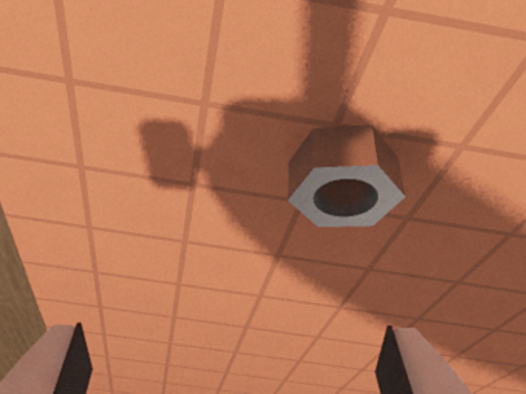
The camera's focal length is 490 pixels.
The side-to-side move that centers the gripper on pixel (205,265) is 1.7 centimeters to the left.
The left-right offset of the nut at (345,161) with respect to the end effector is 4.0 centimeters to the right.
Comparing distances from the fingertips to pixel (105,309) and to pixel (507,372), the shorter one belongs to pixel (105,309).
Depth-wise, along the approach, the nut at (345,161) lies in front of the fingers by 8.4 centimeters.
Depth-wise, along the approach, pixel (205,265) lies in front of the fingers by 13.7 centimeters.
